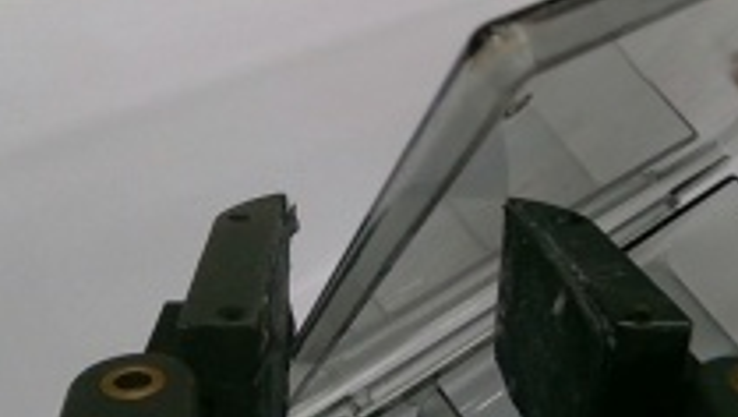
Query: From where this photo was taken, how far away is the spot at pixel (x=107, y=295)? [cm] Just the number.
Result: 21.2
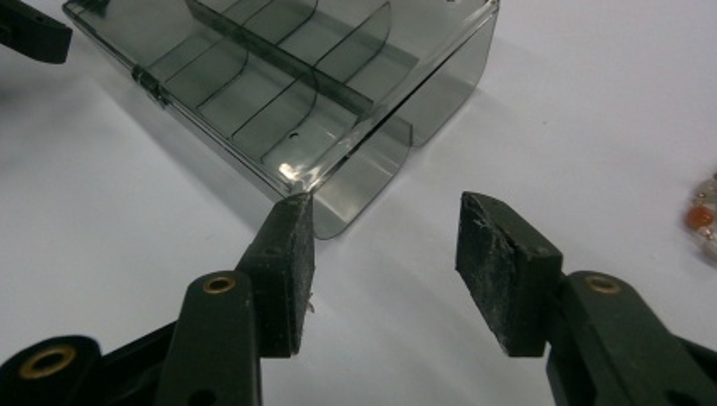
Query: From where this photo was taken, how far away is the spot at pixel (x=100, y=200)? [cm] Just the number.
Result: 19.3
